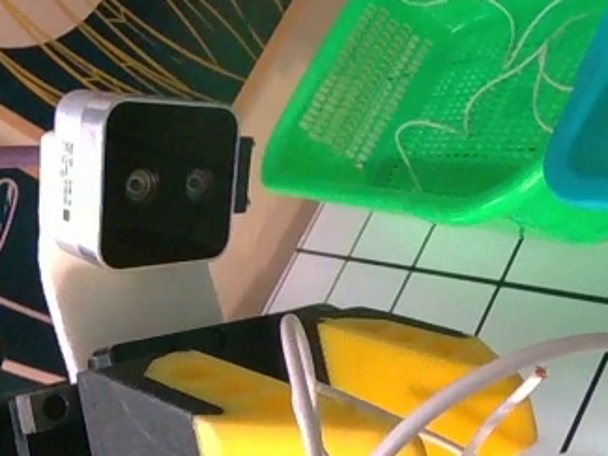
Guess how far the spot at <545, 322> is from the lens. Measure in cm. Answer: Close to 41.5 cm.
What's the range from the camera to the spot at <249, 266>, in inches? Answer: About 31.4 in.
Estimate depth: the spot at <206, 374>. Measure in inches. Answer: I'd estimate 6.0 in.
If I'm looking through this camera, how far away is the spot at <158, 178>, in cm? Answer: The depth is 18.7 cm.
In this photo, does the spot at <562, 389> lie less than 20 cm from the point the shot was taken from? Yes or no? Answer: no
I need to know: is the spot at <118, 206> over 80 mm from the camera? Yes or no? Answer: yes
